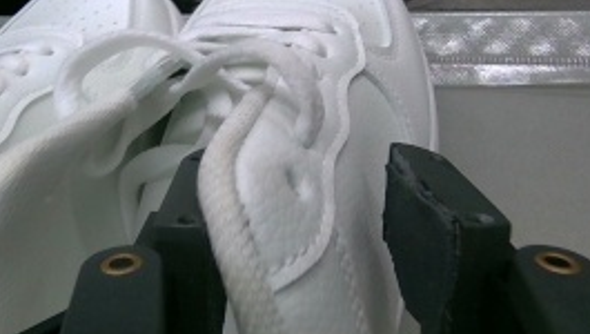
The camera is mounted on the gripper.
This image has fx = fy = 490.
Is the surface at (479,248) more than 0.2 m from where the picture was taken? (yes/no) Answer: no
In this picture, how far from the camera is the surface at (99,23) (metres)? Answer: about 0.195 m
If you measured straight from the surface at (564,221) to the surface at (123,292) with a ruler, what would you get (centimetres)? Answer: about 16.1 cm
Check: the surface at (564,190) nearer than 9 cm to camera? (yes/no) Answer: no
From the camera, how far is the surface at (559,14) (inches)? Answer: about 8.5 in
